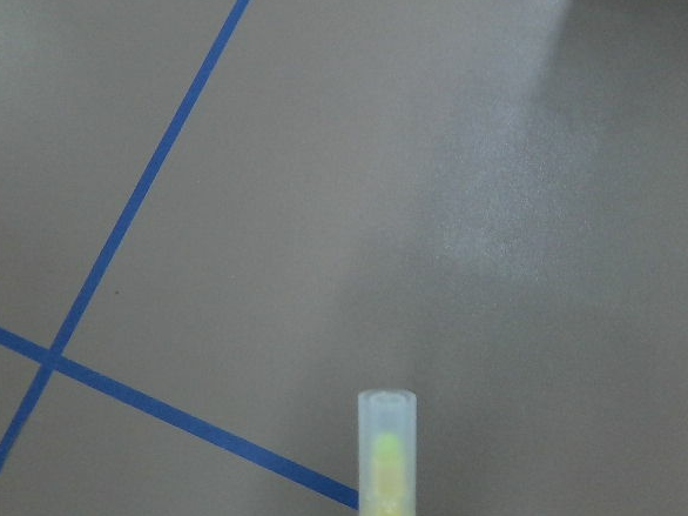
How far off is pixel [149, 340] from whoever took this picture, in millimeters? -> 361 mm
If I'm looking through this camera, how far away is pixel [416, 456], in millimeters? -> 324 mm
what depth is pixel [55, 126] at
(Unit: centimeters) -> 41.7 cm
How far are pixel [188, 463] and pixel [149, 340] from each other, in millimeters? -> 84 mm
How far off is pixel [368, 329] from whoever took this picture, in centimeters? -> 34.8 cm
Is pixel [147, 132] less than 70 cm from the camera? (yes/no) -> Yes
